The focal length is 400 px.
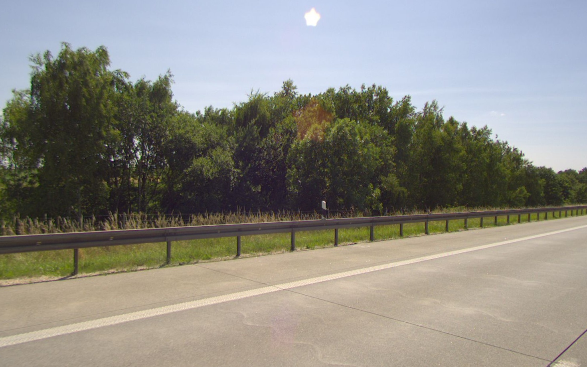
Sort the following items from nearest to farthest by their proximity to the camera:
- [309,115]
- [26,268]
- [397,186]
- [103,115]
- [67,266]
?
[26,268], [67,266], [103,115], [309,115], [397,186]

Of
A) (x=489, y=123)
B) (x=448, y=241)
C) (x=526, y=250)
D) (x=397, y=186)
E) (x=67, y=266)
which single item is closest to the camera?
(x=67, y=266)

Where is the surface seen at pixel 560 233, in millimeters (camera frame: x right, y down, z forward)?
(10975, 1983, 17095)

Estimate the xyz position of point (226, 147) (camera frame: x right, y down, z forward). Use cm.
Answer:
(-472, -243, 2746)

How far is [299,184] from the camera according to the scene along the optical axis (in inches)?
897

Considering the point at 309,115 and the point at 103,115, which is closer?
the point at 103,115

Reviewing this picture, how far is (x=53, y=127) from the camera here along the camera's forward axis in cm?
2106

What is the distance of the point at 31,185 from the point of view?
22217mm

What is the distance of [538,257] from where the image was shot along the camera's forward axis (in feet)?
33.0

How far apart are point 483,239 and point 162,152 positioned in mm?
18516

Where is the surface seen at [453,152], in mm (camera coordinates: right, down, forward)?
(18594, -3401, 47617)

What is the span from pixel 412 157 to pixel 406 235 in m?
27.1

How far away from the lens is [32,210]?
766 inches

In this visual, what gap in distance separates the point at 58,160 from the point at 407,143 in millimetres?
32722

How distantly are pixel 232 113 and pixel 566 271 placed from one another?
2843cm

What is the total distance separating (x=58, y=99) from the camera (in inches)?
809

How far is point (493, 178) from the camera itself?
205 ft

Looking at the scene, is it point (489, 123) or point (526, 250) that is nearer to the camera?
point (526, 250)

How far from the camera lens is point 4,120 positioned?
22008 mm

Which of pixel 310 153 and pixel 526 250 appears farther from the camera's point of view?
pixel 310 153

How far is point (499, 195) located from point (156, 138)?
56.9 meters

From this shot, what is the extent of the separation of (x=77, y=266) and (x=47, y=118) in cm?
1648

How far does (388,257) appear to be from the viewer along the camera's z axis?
975 centimetres
